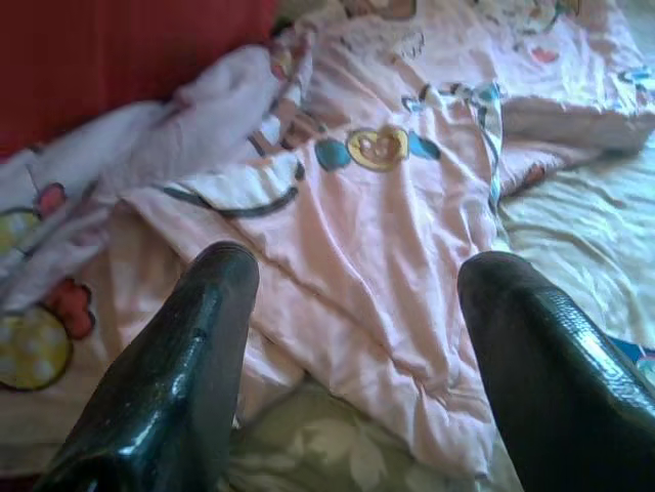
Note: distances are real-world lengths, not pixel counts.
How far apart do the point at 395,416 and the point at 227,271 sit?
0.891 ft

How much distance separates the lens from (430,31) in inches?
30.27

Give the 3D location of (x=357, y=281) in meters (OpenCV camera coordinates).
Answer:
(0.026, 0.028, 0.349)

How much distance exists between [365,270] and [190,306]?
0.981ft

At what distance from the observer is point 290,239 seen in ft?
1.19

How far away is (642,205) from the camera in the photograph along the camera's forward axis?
55.4 centimetres

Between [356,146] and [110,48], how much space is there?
25.6 centimetres

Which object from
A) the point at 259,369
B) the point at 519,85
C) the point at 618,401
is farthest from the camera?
the point at 519,85

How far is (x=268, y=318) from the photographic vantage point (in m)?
0.33

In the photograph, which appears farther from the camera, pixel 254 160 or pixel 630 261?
pixel 630 261

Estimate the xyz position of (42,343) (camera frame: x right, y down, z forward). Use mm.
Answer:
(-212, 71, 307)

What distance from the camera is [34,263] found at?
1.098ft

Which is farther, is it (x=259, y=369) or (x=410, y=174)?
(x=410, y=174)

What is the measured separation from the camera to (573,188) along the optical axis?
0.55m

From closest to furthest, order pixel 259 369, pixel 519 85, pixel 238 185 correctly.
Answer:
1. pixel 259 369
2. pixel 238 185
3. pixel 519 85

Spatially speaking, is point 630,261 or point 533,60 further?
point 533,60

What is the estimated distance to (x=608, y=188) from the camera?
567mm

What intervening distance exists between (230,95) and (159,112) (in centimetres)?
9.1

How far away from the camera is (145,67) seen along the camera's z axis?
446 millimetres

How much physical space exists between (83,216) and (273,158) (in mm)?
176

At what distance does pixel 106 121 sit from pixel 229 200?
0.20 metres

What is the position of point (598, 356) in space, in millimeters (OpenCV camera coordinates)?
(41, 16, 61)

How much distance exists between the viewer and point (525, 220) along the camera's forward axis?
0.50m
